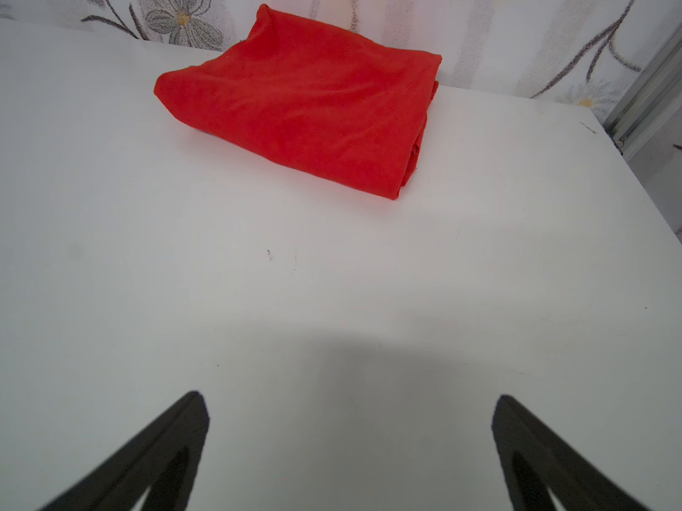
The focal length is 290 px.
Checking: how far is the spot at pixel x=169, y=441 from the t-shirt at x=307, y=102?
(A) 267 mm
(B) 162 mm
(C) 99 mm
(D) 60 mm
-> (A)
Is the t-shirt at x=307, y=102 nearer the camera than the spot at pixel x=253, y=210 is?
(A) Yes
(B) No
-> (B)
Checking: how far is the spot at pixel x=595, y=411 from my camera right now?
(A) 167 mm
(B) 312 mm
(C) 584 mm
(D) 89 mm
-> (A)
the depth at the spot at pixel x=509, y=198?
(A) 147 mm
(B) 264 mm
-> (B)
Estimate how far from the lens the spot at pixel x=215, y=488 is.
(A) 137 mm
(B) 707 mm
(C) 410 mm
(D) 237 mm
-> (A)
